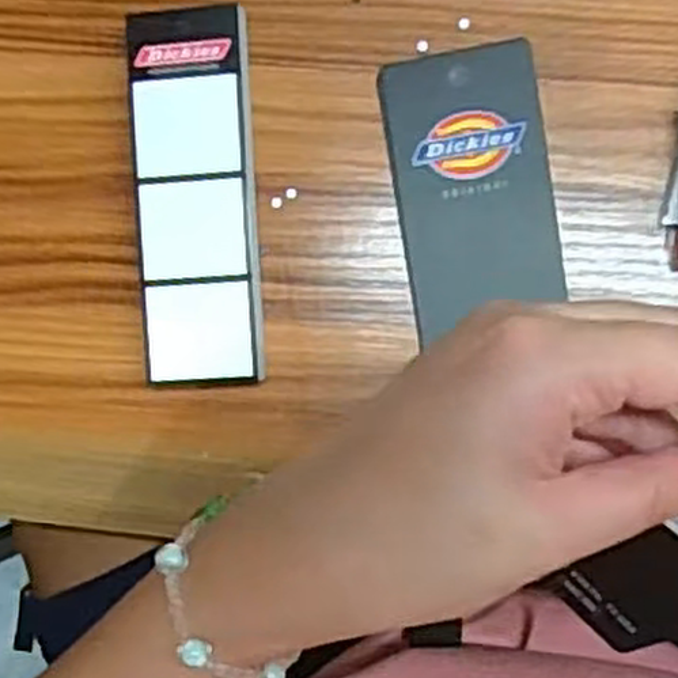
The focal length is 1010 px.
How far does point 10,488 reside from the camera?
34.8 centimetres

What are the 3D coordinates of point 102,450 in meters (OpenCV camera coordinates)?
(-0.082, 0.040, 0.346)

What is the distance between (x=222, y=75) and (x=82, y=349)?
10.3cm

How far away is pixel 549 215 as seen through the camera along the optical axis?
337 mm

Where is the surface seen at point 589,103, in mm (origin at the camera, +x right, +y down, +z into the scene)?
(80, -74, 338)

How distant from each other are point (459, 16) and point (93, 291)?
5.99 inches

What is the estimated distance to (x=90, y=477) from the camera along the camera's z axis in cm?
34.6

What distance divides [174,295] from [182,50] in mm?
78

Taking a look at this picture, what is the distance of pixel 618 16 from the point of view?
1.109 feet

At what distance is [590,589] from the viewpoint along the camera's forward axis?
0.294 metres

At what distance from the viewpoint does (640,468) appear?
228 millimetres

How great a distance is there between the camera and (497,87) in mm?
340

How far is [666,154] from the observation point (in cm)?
33.6

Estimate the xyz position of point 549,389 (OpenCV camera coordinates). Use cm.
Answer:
(4.3, 1.1, 21.0)

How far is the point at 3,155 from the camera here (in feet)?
1.168

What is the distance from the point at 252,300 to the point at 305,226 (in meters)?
0.034
